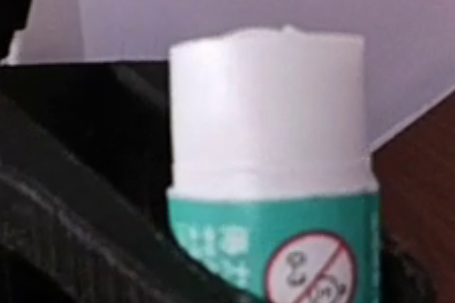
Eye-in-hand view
Q1. In the real world, how wide is the white cap located at [267, 104] (inches)? Reply in plain English.
A1. Maybe 0.8 in.

Q2. Between the white cap located at [267, 104] and the teal-and-white plastic glue stick located at [276, 186], how far is it (inches)? Reply in plain English.
A2. It comes to 0.3 in.

